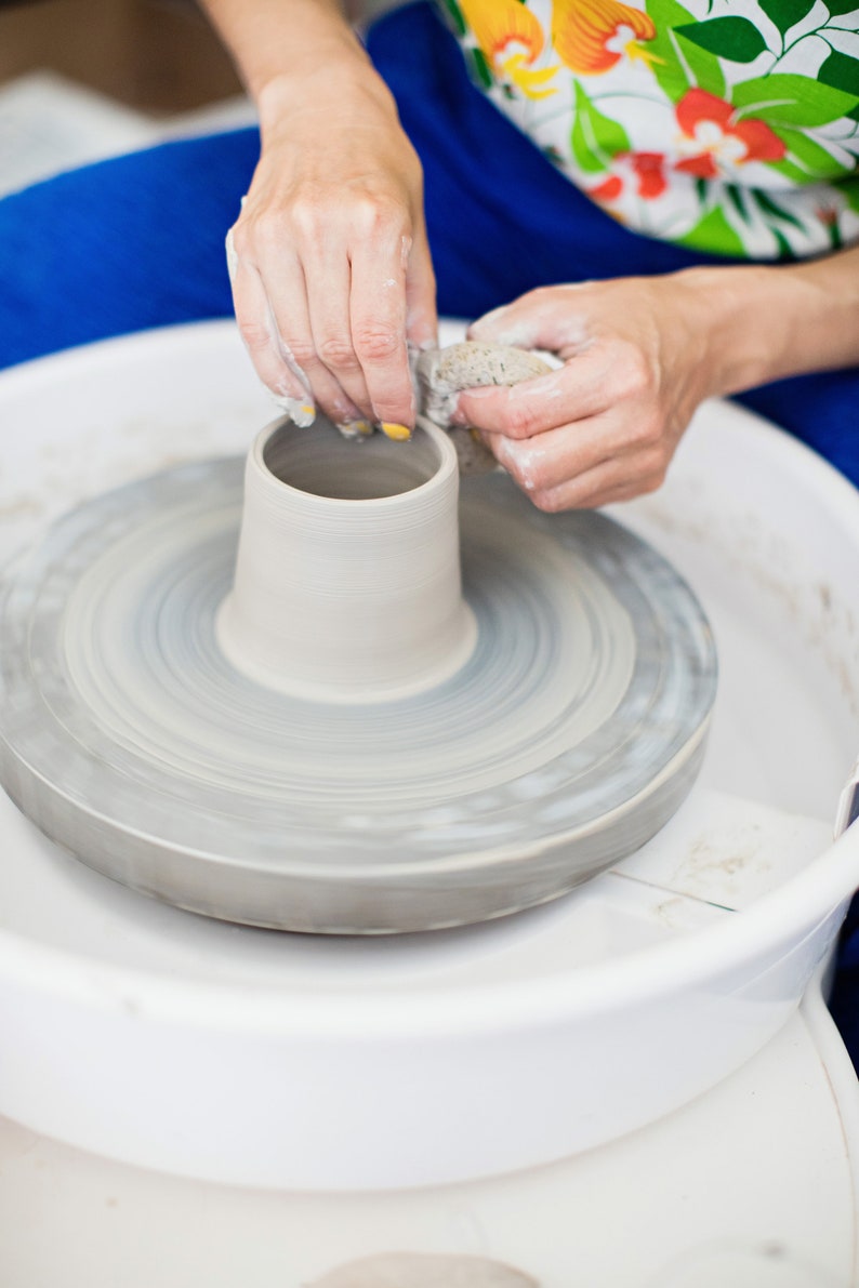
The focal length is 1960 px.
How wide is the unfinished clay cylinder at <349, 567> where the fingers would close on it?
Around 4.1 in
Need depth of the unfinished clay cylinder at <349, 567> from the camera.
Around 30.5 in
